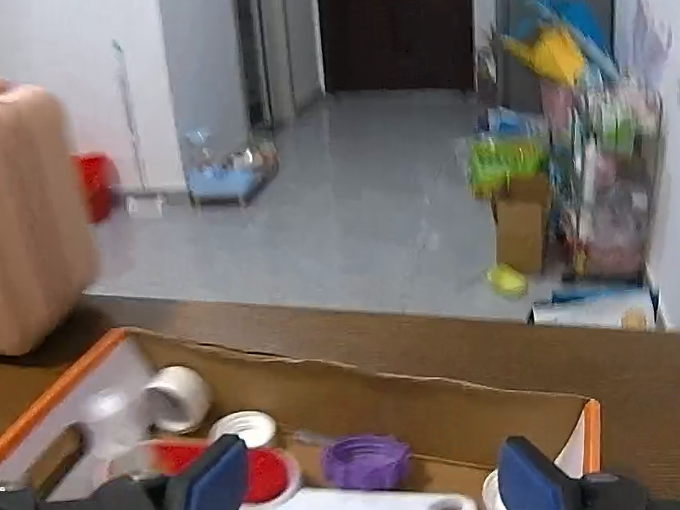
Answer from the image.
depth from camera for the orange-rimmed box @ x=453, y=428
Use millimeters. approx. 364 mm
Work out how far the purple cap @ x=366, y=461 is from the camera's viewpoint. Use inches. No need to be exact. approx. 14 in
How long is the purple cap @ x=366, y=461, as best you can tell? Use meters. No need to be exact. approx. 0.05 m
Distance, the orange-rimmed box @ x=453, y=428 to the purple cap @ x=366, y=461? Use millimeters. approx. 56 mm
